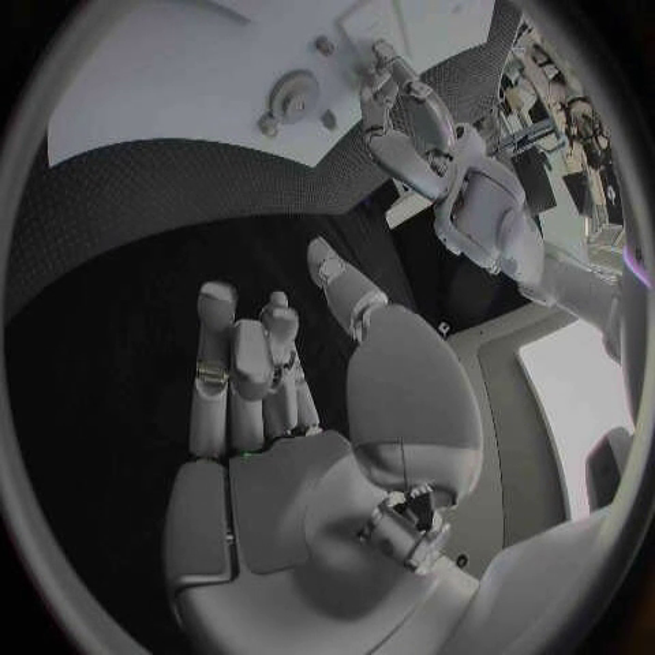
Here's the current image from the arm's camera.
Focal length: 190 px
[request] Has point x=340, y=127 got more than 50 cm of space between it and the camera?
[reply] No.
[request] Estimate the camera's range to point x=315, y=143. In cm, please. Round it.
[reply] 25 cm.
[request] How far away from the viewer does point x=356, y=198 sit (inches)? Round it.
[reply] 24 in.
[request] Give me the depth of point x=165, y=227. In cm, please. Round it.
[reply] 20 cm.
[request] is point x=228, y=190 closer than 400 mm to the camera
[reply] Yes.
